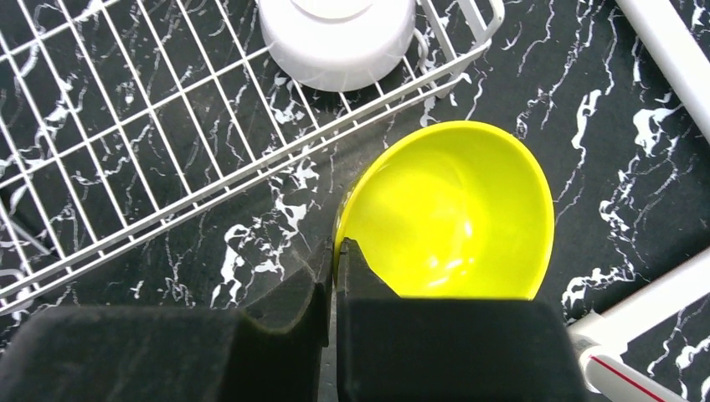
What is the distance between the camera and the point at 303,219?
0.307 m

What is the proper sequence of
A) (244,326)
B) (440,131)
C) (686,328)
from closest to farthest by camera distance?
(244,326) → (440,131) → (686,328)

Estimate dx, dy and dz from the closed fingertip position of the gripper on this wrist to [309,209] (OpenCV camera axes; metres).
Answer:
(-0.031, -0.013, 0.157)

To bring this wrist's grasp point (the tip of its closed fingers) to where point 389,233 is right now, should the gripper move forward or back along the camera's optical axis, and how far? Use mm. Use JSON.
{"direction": "forward", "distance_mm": 36}

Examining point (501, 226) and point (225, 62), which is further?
point (225, 62)

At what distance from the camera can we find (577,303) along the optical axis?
303 mm

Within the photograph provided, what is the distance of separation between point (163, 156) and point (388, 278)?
232 millimetres

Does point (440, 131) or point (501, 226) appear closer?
point (440, 131)

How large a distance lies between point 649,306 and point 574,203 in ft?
0.307

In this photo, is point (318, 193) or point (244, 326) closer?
point (244, 326)

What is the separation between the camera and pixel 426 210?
0.187m

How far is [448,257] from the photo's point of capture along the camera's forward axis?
195 mm

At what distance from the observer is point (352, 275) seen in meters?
0.101

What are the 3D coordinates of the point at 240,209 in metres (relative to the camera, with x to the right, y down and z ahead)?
(-0.097, 0.004, 0.308)

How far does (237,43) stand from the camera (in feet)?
0.997

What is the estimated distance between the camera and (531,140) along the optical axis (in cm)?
30.3

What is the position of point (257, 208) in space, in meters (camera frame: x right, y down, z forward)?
(-0.083, 0.004, 0.308)

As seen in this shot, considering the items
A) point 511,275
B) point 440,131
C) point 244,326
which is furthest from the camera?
point 511,275

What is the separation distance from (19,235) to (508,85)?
43.9 cm

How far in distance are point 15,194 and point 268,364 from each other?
0.386 metres

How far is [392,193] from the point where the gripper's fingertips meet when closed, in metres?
0.047

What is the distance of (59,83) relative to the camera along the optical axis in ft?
1.005

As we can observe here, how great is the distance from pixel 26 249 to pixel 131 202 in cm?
10.2

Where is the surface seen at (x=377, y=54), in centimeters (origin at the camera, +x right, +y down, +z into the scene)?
(1.3, -9.3, 22.5)

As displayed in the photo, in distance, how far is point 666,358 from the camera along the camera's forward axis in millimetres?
301

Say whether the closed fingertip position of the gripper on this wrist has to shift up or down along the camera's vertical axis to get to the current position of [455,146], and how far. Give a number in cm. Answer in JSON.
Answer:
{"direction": "up", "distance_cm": 4.4}

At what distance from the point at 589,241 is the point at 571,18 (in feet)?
0.617
